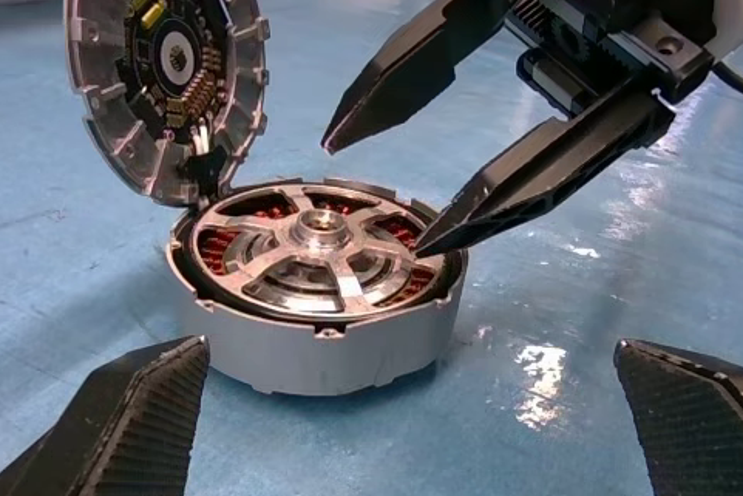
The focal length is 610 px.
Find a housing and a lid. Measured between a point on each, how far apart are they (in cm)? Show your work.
Housing: pixel (332, 351), depth ≈ 15.8 cm
Lid: pixel (169, 56), depth ≈ 18.4 cm
Offset across the image ≈ 10.2 cm
Depth offset = 18.4 - 15.8 = 2.6 cm
Total distance = √(offset across the image² + depth offset²) = √(10.2² + 2.6²) = 10.5 cm
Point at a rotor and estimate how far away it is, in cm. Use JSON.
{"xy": [318, 249], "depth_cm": 19.0}
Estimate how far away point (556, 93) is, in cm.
18.7
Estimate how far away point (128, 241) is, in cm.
23.8
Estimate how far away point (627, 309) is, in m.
0.236
